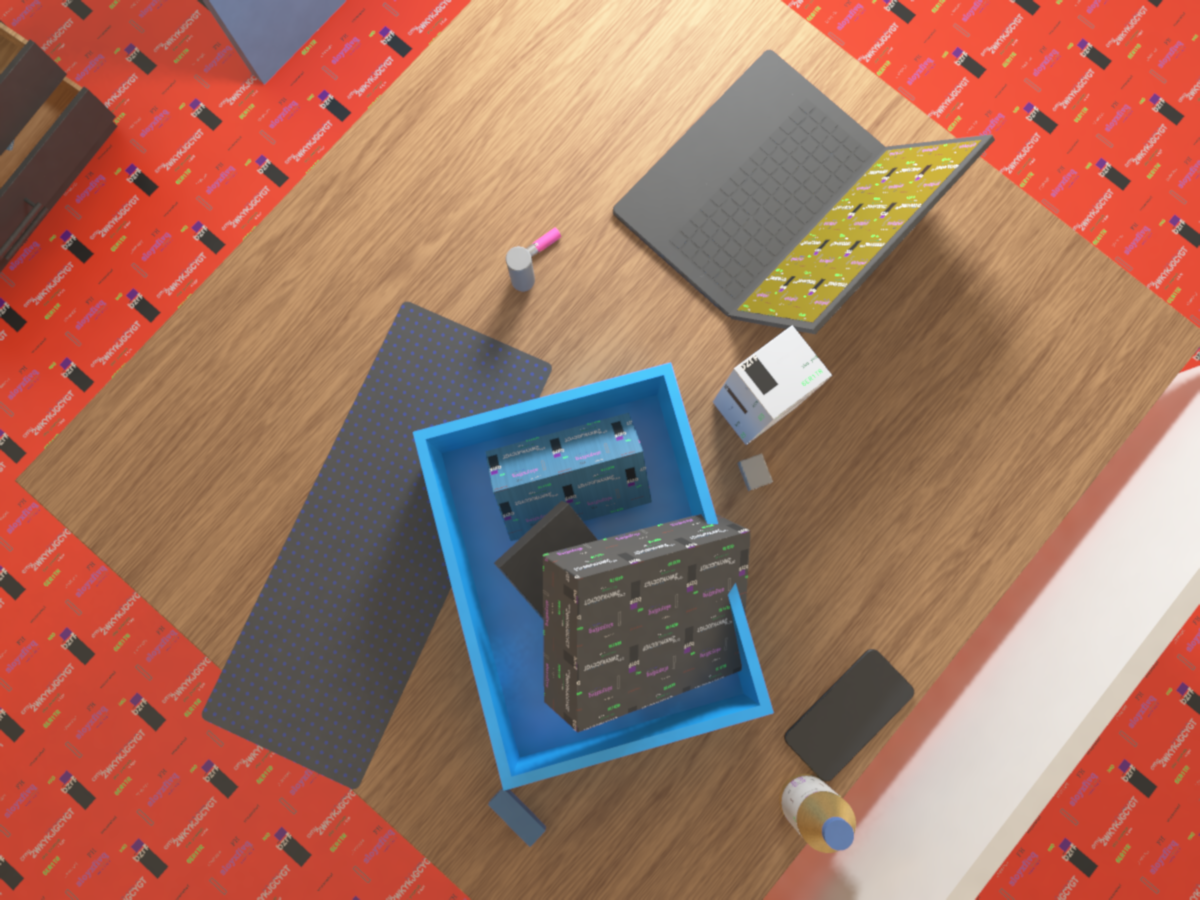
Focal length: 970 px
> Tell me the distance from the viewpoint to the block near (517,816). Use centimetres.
Looks like 112.6 cm.
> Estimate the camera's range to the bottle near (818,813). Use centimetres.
Roughly 102.1 cm.
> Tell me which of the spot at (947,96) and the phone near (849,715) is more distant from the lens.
The farther one is the spot at (947,96).
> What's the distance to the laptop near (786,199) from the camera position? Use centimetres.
It's about 124.1 cm away.
